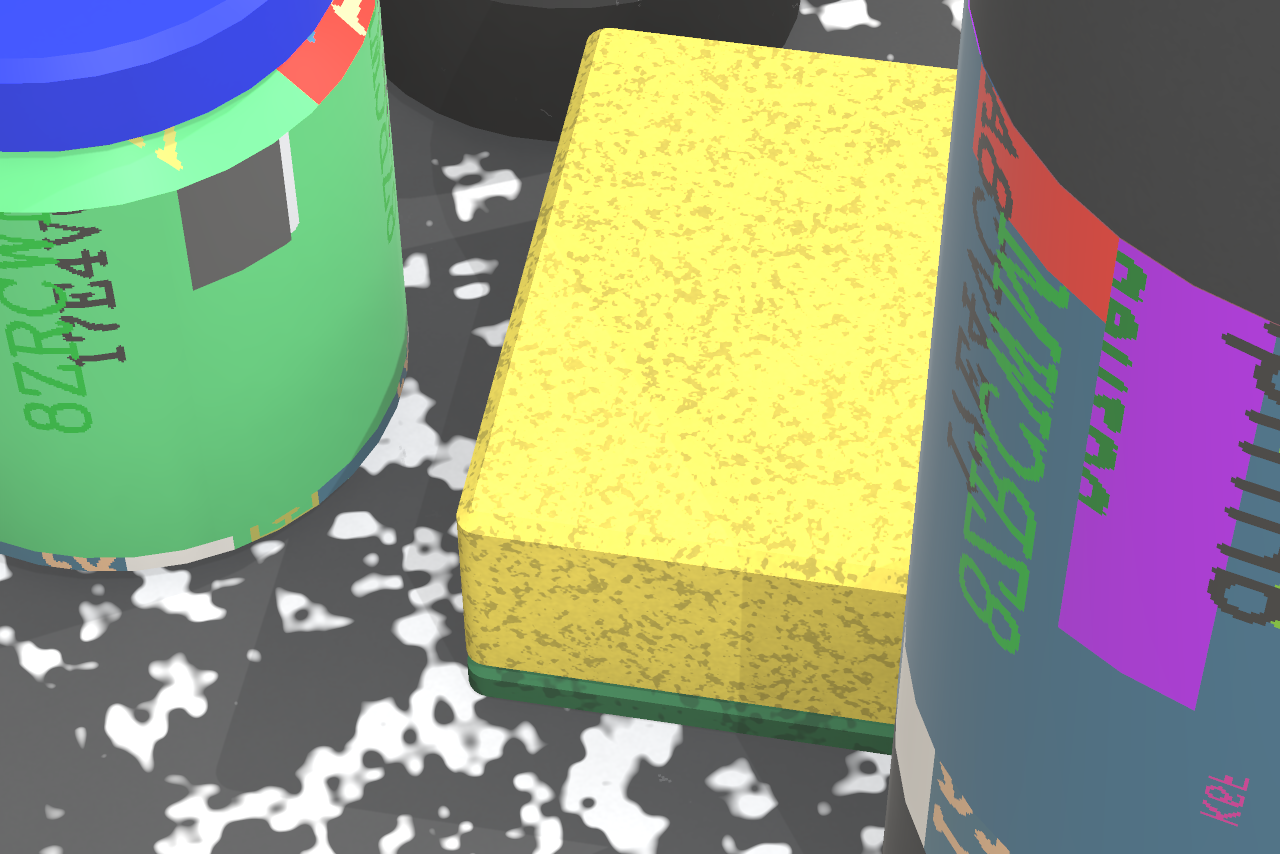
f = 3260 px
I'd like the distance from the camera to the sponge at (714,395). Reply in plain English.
That's 41.4 centimeters.

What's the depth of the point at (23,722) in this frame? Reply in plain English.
42.7 centimeters from the camera.

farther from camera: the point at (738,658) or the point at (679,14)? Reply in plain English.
The point at (679,14) lies farther out.

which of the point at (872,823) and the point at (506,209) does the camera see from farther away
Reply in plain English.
The point at (506,209) sits farther back.

